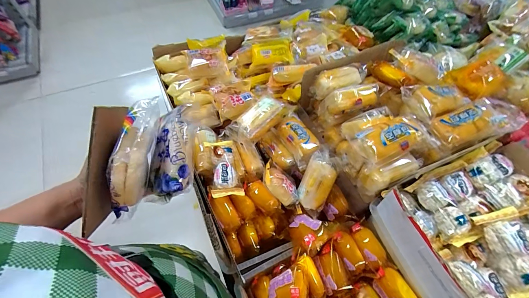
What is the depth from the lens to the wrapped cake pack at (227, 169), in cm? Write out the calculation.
Edges: (222, 141), (227, 196)
Actual size across the line of sight ~ 11.6 cm
Size in pixels = sqrt((227 - 222)**2 + (196 - 141)**2) = 55 px
Focal length ~ 260 px
Distance = focal length * actual size / size in pixels = 260 * 11.6 / 55 = 54.8 cm
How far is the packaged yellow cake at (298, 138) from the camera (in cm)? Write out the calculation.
Edges: (285, 116), (310, 158)
Actual size across the line of sight ~ 11.0 cm
Size in pixels = sqrt((310 - 285)**2 + (158 - 116)**2) = 49 px
Distance = focal length * actual size / size in pixels = 260 * 11.0 / 49 = 58.4 cm
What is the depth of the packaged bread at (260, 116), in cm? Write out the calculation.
Edges: (240, 135), (280, 100)
Actual size across the line of sight ~ 11.9 cm
Size in pixels = sqrt((280 - 240)**2 + (135 - 100)**2) = 53 px
Distance = focal length * actual size / size in pixels = 260 * 11.9 / 53 = 58.4 cm
